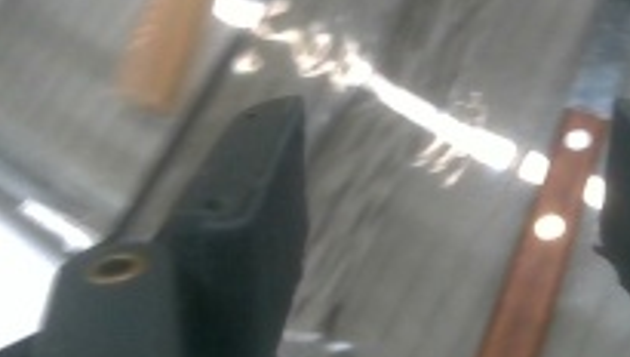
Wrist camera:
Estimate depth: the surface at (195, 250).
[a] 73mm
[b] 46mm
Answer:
[a]
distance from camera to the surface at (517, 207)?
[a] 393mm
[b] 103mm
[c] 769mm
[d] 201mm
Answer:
[d]
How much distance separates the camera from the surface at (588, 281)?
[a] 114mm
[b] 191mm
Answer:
[b]
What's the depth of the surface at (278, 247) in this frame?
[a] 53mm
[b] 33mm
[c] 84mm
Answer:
[c]
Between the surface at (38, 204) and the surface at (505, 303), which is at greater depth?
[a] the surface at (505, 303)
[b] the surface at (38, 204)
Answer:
[b]
